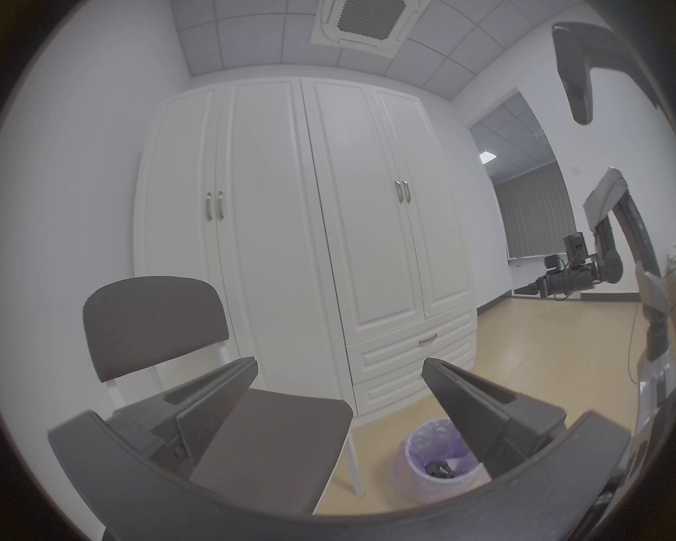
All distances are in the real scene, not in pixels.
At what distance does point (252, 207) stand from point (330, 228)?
303mm

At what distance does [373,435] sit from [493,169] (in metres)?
7.028

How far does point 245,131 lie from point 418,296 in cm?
105.4

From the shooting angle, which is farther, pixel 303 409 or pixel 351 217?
pixel 351 217

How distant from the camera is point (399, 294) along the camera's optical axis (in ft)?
2.490

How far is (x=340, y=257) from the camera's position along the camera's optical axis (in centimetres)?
69.5

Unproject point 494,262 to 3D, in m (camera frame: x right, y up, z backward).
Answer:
(1.884, 0.109, -1.772)

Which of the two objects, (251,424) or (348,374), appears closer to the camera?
(251,424)

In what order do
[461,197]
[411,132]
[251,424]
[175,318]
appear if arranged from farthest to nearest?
[461,197]
[411,132]
[175,318]
[251,424]

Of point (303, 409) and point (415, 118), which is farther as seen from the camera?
point (415, 118)

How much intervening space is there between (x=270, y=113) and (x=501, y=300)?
288.1 centimetres

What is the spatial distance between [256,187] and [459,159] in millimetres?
2307

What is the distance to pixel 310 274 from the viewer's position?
2.176 feet

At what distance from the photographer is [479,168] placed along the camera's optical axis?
5.961ft

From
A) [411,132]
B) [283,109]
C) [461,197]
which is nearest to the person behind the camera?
[283,109]

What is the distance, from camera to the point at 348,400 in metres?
0.671

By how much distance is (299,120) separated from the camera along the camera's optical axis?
66.9 centimetres

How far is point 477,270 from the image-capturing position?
1661 mm

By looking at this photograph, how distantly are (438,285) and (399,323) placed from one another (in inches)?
11.14

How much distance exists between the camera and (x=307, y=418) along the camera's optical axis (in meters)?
0.326

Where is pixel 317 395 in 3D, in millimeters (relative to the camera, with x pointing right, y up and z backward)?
(-81, -500, -644)

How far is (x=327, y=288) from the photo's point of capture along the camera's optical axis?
2.224 ft

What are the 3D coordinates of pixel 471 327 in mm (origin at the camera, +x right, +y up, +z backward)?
(758, -319, -871)
